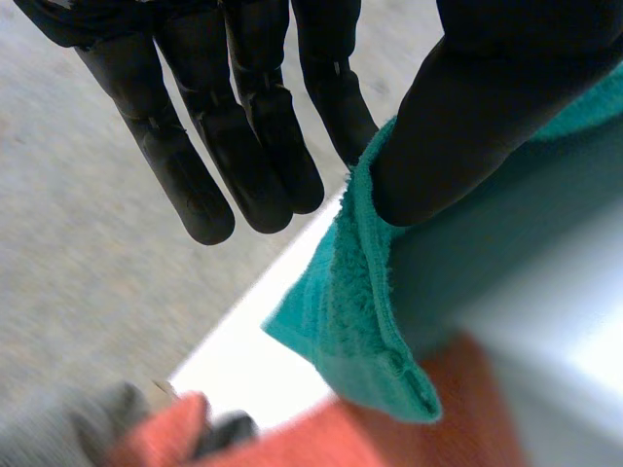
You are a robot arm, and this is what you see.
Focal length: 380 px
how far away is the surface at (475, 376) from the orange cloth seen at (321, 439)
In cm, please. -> Going straight from the orange cloth seen at (321, 439) to the surface at (475, 376) covers 9.6 cm.
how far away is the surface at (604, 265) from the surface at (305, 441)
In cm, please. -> Going straight from the surface at (305, 441) to the surface at (604, 265) covers 19.0 cm.
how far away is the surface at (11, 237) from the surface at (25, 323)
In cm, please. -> Going straight from the surface at (25, 323) to the surface at (11, 237) covers 12.0 cm.
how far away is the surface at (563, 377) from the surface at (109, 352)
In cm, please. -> Going straight from the surface at (109, 352) to the surface at (563, 377) covers 58.1 cm.
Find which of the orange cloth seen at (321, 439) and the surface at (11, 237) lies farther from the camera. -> Between the orange cloth seen at (321, 439) and the surface at (11, 237), the one lying at greater depth is the surface at (11, 237).
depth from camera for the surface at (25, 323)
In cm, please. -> The distance from the camera to the surface at (25, 323) is 52.4 cm.
